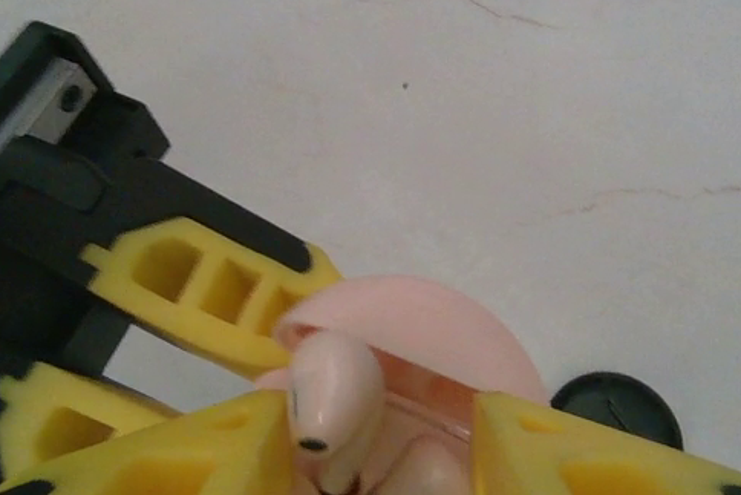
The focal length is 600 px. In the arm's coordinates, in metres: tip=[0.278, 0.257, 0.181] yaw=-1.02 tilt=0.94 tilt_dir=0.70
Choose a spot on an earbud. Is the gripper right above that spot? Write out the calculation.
Earbud: at (427, 491)
Going straight down, the gripper lands at: (383, 419)
Error right in the picture ≈ 0.007 m
Error up in the picture ≈ -0.010 m
Picture right, in the arm's axes = (cos(yaw), sin(yaw)) = (cos(-1.02), sin(-1.02)) = (0.523, -0.852)
Picture up, in the arm's axes = (-sin(yaw), cos(yaw)) = (0.852, 0.523)
Move = error right * picture right + error up * picture up = 0.007 * (0.523, -0.852) + (-0.010) * (0.852, 0.523) = (-0.005, -0.011) m
New position = tip + move = (0.278, 0.257) + (-0.005, -0.011) = (0.273, 0.246) m
Length of the move = sqrt((-0.005)^2 + (-0.011)^2) = 0.012 m
Lined up (within 0.02 m)? 0.012 < 0.02, so yes
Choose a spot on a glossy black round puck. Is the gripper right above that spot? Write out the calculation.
Glossy black round puck: at (611, 399)
Going straight down, the gripper lands at: (383, 419)
Error right in the picture ≈ 0.058 m
Error up in the picture ≈ 0.023 m
Picture right, in the arm's axes = (cos(yaw), sin(yaw)) = (cos(-1.02), sin(-1.02)) = (0.523, -0.852)
Picture up, in the arm's axes = (-sin(yaw), cos(yaw)) = (0.852, 0.523)
Move = error right * picture right + error up * picture up = 0.058 * (0.523, -0.852) + 0.023 * (0.852, 0.523) = (0.050, -0.037) m
New position = tip + move = (0.278, 0.257) + (0.050, -0.037) = (0.328, 0.220) m
Length of the move = sqrt(0.050^2 + (-0.037)^2) = 0.062 m
Lined up (within 0.02 m)? 0.062 >= 0.02, so no
